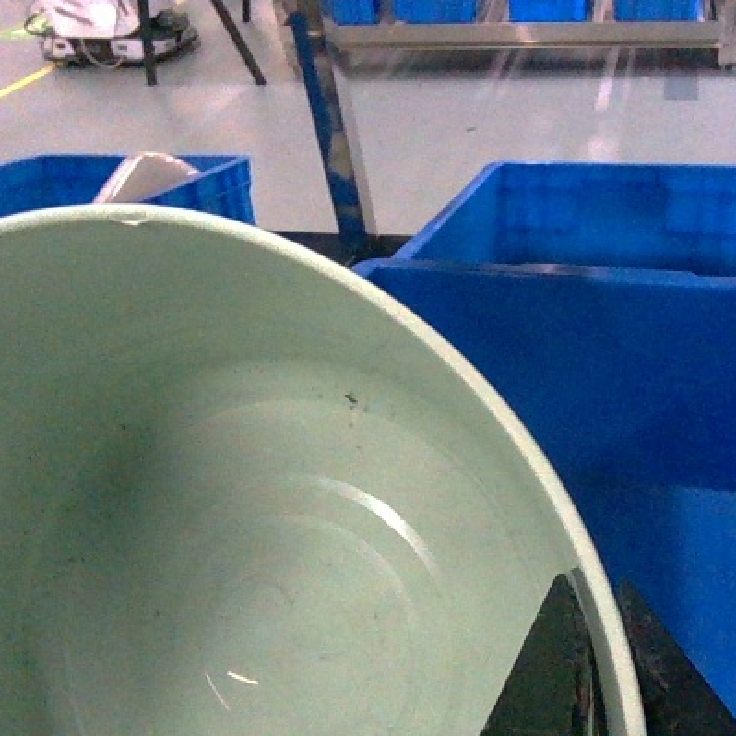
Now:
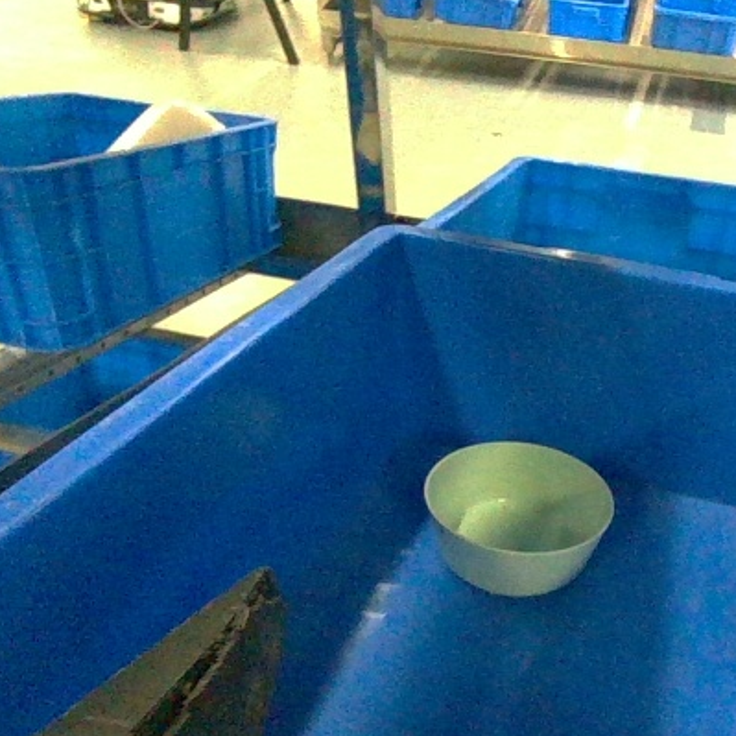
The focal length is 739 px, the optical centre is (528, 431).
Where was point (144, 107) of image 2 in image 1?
[118, 160]
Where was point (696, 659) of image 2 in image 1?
[713, 651]
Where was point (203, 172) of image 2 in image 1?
hidden
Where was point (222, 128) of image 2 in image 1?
[196, 172]
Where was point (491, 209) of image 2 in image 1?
[468, 221]
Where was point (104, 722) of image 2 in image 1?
on the gripper
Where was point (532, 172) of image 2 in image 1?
[505, 177]
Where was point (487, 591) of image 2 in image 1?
hidden
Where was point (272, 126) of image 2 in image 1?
[244, 163]
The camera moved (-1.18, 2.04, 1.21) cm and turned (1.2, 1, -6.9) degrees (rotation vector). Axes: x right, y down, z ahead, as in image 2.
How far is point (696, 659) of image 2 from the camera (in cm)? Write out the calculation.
Match in image 1: (713, 651)
Lens distortion: small
Without the rotation = (713, 651) rotated by (-1.2, -1, 6.9) degrees = (672, 687)
Disparity in y = 687 - 659 = 28 px
Pixels from centre = 687 - 431 = 256 px
Depth = (focal length · move down - pixels from centre · move ahead) / disparity = (739 · 2.04 - 256 · 1.21) / 28 = (1507.56 - 309.76) / 28 = 1197.8 / 28 = 42.8 cm
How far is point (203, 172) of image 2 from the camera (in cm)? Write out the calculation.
Match in image 1: hidden, so can't triangulate
Depth ≈ 81.2 cm
